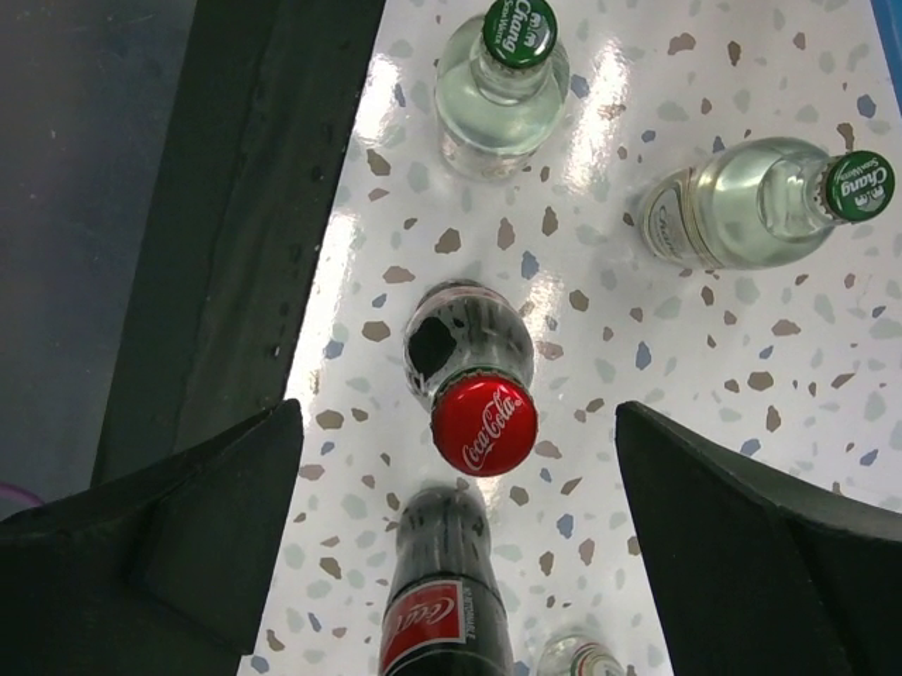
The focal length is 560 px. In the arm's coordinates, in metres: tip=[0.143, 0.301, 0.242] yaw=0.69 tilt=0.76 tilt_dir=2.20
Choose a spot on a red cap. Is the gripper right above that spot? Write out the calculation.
Red cap: at (484, 416)
Going straight down, the gripper lands at: (456, 413)
Gap right in the picture ≈ 0.005 m
Gap up in the picture ≈ 0.002 m
Picture right, in the arm's axes = (cos(yaw), sin(yaw)) = (cos(0.69), sin(0.69)) = (0.771, 0.637)
Picture up, in the arm's axes = (-sin(yaw), cos(yaw)) = (-0.637, 0.771)
Move = gap right × picture right + gap up × picture up = 0.005 × (0.771, 0.637) + 0.002 × (-0.637, 0.771) = (0.003, 0.005) m
Goal = tip + move = (0.143, 0.301) + (0.003, 0.005) = (0.146, 0.306) m
Length of the move = √(0.003² + 0.005²) = 0.006 m
Lined up (within 0.02 m)? 0.006 < 0.02, so yes
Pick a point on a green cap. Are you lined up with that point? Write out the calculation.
Green cap: at (517, 27)
Going straight down, the gripper lands at: (456, 413)
Gap right in the picture ≈ 0.025 m
Gap up in the picture ≈ 0.126 m
Picture right, in the arm's axes = (cos(yaw), sin(yaw)) = (cos(0.69), sin(0.69)) = (0.771, 0.637)
Picture up, in the arm's axes = (-sin(yaw), cos(yaw)) = (-0.637, 0.771)
Move = gap right × picture right + gap up × picture up = 0.025 × (0.771, 0.637) + 0.126 × (-0.637, 0.771) = (-0.061, 0.113) m
Goal = tip + move = (0.143, 0.301) + (-0.061, 0.113) = (0.082, 0.414) m
Length of the move = √((-0.061)² + 0.113²) = 0.128 m
Lined up (within 0.02 m)? 0.128 ≥ 0.02, so no
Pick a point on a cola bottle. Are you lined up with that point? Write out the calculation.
Cola bottle: at (446, 618)
Going straight down, the gripper lands at: (456, 413)
Gap right in the picture ≈ -0.003 m
Gap up in the picture ≈ -0.113 m
Picture right, in the arm's axes = (cos(yaw), sin(yaw)) = (cos(0.69), sin(0.69)) = (0.771, 0.637)
Picture up, in the arm's axes = (-sin(yaw), cos(yaw)) = (-0.637, 0.771)
Move = gap right × picture right + gap up × picture up = -0.003 × (0.771, 0.637) + (-0.113) × (-0.637, 0.771) = (0.070, -0.089) m
Goal = tip + move = (0.143, 0.301) + (0.070, -0.089) = (0.213, 0.212) m
Length of the move = √(0.070² + (-0.089)²) = 0.113 m
Lined up (within 0.02 m)? 0.113 ≥ 0.02, so no
